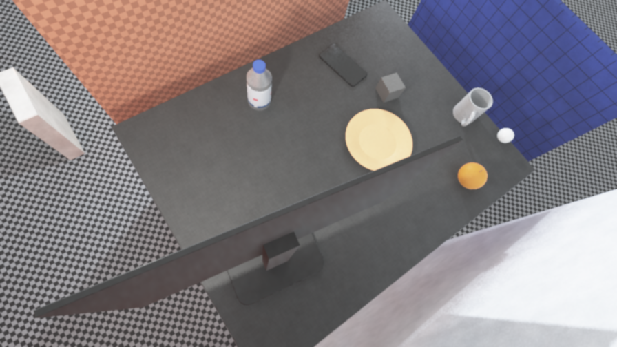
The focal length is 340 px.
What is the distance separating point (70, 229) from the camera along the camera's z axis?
1648mm

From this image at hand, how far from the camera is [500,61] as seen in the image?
1.199m

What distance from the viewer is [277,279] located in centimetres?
79.3

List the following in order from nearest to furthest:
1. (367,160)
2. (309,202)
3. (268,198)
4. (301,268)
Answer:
(309,202) < (301,268) < (268,198) < (367,160)

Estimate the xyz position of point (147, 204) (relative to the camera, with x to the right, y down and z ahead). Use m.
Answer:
(-0.827, 0.160, 1.735)

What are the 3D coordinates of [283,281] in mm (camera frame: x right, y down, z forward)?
(-59, 252, 794)

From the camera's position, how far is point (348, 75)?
101.9 cm

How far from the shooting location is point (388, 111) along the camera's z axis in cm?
98.2

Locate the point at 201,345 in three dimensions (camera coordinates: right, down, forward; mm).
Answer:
(-491, 792, 1556)

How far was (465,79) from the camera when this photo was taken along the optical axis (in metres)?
1.363

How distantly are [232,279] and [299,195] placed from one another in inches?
10.23

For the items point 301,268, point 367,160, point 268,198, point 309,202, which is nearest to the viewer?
point 309,202

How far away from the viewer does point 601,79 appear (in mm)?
970

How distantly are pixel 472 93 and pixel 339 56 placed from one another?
407 millimetres

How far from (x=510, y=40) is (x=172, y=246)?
1668 millimetres

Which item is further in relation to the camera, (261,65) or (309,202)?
(261,65)

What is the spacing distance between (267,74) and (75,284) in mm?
1440

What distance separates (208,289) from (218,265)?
10.19 inches

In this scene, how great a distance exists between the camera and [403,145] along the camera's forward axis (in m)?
0.959

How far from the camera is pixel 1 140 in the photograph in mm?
1747

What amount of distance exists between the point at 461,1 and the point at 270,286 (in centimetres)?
115.7

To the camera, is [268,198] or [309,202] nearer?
[309,202]
